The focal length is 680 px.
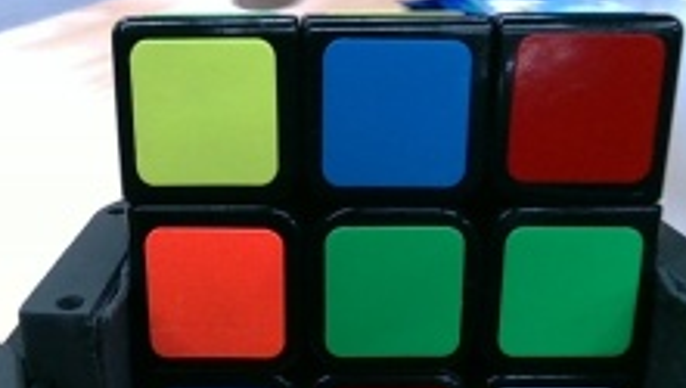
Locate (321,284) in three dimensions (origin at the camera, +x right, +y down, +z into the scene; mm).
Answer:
(-3, 11, 81)

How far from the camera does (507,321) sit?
8.3 cm

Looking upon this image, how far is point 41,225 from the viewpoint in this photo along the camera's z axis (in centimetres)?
27.5

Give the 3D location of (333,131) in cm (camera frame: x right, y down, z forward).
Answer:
(-0.1, -0.7, 7.9)

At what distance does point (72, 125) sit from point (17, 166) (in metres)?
0.040

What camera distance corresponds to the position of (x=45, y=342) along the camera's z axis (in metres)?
0.070

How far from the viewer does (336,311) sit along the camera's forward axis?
82 mm

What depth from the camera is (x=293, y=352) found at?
0.273ft

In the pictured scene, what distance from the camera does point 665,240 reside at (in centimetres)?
9.5

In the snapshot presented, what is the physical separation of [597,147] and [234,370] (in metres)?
0.051

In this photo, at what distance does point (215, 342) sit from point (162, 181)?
2.1cm

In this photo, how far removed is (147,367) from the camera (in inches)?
3.27

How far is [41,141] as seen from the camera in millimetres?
329

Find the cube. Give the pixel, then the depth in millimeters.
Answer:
(386,277), 81 millimeters
